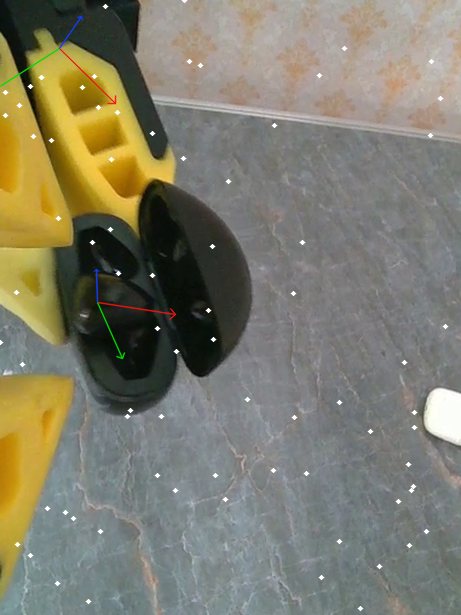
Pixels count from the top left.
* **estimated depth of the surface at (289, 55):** 64.1 cm
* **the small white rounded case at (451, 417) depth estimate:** 40.0 cm
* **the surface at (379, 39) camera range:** 61.8 cm
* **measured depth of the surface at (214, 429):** 39.1 cm
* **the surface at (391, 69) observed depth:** 65.1 cm
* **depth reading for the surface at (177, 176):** 54.5 cm
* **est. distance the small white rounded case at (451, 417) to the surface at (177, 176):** 37.8 cm
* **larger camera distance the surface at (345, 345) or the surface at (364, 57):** the surface at (364, 57)
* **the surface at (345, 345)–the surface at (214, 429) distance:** 14.9 cm
